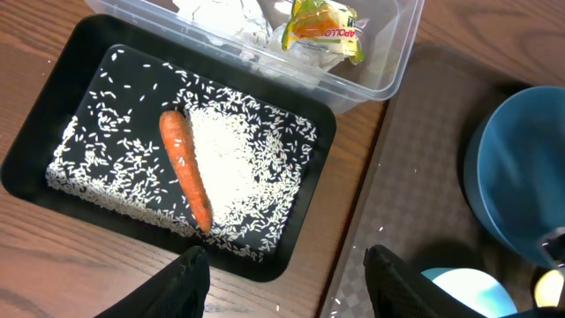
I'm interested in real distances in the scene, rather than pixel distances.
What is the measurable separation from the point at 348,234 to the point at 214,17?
27.4 centimetres

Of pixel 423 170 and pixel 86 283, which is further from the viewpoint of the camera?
pixel 423 170

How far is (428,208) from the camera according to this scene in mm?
339

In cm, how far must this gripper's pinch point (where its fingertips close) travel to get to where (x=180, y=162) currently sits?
21.7

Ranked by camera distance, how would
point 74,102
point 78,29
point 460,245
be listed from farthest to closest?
point 460,245 → point 74,102 → point 78,29

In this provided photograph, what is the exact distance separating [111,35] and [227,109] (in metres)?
0.141

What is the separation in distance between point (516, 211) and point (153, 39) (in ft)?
1.531

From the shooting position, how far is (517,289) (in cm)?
34.1

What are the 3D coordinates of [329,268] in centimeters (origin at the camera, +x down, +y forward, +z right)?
(12.2, 31.8, 5.0)

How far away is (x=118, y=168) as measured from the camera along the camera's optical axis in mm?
299

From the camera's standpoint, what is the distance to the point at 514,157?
35.9 cm

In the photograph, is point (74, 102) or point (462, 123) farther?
point (462, 123)

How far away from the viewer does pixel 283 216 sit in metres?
0.316

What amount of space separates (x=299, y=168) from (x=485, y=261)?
252mm

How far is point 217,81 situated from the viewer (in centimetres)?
32.1

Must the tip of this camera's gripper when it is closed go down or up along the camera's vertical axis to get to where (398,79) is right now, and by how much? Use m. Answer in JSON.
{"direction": "up", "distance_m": 0.102}

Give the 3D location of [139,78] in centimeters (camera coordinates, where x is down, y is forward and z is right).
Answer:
(-8.9, 31.1, -15.9)

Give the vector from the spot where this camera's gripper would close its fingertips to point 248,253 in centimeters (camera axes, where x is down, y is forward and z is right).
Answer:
(6.6, 21.1, -3.7)

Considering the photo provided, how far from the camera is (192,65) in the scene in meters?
0.311

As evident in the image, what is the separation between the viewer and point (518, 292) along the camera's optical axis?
34.1 centimetres

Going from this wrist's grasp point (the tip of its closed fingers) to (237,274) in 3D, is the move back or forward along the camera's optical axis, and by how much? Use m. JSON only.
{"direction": "forward", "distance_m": 0.179}

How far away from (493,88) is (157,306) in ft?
1.469

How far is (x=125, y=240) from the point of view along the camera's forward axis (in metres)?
0.295

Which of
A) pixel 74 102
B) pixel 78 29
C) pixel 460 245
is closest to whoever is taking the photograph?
pixel 78 29

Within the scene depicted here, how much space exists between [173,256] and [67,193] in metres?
0.126

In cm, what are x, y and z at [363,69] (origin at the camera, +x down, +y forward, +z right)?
(-10.5, 33.4, 9.2)
